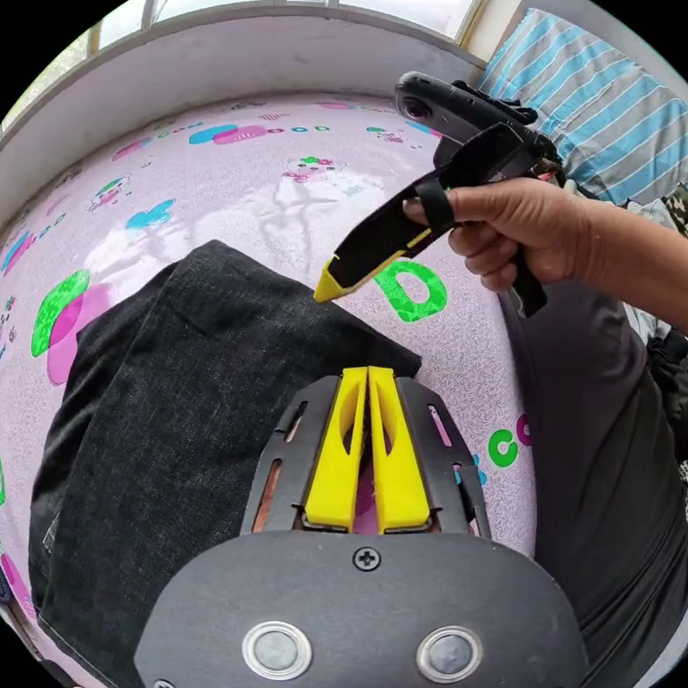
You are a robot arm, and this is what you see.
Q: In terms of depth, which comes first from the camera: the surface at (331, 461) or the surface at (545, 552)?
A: the surface at (331, 461)
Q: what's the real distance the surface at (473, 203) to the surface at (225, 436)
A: about 18.7 cm
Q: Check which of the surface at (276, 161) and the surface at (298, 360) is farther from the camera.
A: the surface at (276, 161)
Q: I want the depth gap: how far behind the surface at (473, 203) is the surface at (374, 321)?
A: about 11.6 cm
